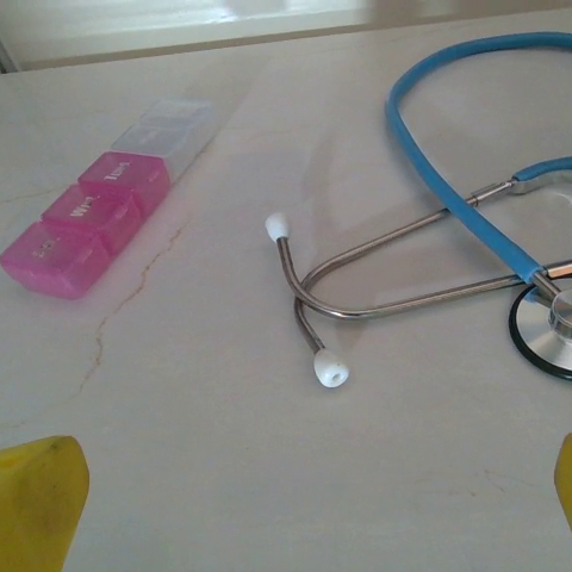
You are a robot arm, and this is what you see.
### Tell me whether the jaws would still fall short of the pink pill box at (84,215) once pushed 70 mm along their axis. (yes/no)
yes

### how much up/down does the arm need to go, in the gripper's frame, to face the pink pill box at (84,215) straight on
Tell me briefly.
4 mm up in the tool frame.

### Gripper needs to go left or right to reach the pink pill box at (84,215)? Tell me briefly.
I'm going with left.

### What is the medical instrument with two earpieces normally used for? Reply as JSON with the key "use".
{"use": "listening to sounds inside the body, such as the heartbeat and breathing"}

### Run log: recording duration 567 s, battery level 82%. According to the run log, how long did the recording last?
567 seconds

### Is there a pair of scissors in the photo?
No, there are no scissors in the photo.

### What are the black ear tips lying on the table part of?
The ear tips are actually white, and they are part of a stethoscope.

